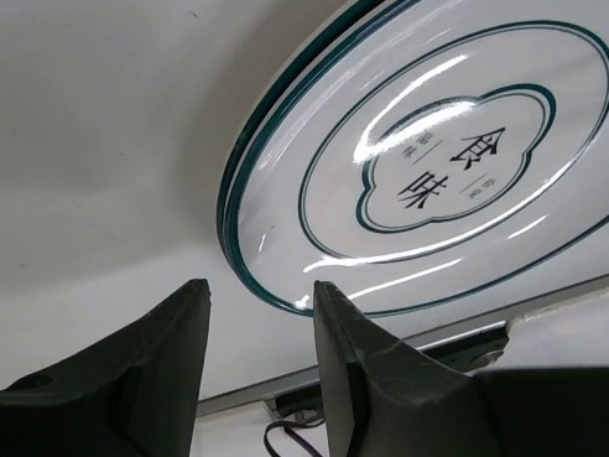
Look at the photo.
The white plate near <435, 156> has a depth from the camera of 176 mm.
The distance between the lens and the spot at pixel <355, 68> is 132 mm.
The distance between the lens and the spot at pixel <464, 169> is 188 mm.
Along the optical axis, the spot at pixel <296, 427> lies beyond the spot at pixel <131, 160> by 290 mm.
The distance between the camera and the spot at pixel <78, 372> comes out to 77 mm.
